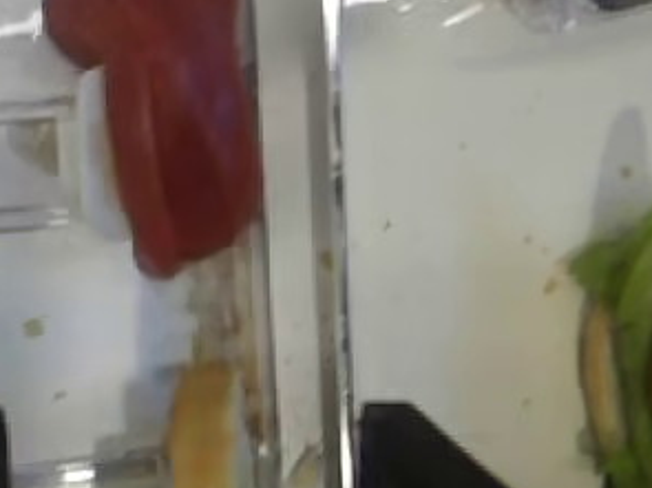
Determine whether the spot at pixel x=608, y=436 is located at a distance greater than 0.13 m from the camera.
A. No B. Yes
B
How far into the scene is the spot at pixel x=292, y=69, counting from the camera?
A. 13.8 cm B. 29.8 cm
B
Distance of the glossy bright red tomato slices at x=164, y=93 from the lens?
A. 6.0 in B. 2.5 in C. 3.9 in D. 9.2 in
D
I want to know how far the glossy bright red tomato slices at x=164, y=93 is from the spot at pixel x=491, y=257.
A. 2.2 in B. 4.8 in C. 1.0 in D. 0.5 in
B
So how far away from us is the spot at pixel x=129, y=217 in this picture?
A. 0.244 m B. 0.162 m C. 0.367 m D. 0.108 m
A
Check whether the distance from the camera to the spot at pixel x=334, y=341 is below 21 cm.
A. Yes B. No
B
